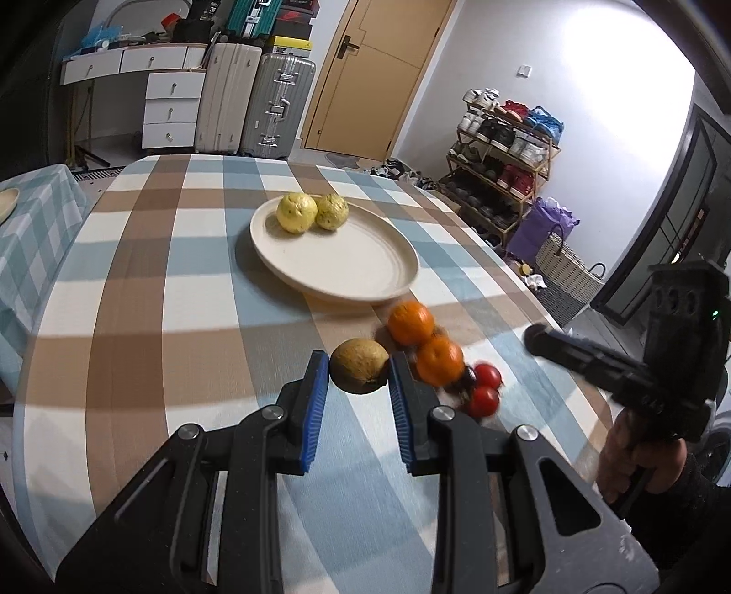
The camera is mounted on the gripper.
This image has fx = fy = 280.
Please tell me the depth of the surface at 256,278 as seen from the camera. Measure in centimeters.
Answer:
26.0 centimeters
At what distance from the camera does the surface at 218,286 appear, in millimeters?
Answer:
236 millimeters
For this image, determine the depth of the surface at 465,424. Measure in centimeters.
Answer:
7.1 centimeters
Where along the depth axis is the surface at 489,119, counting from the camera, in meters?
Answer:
1.440 meters
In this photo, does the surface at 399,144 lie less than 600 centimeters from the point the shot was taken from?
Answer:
Yes
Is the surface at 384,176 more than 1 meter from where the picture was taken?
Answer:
Yes
